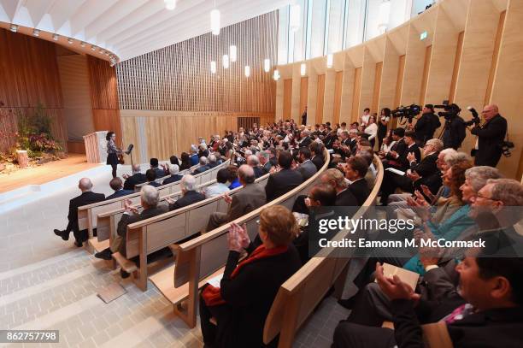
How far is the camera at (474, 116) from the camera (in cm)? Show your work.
Opposite edges: (472, 106), (476, 124)
Actual span ≈ 27.3 cm
Span in pixels = √((476 − 472)² + (124 − 106)²) = 18 px
Focal length ≈ 270 px
Distance = focal length × actual span / span in pixels = 270 × 27.3 / 18 = 409.5 cm
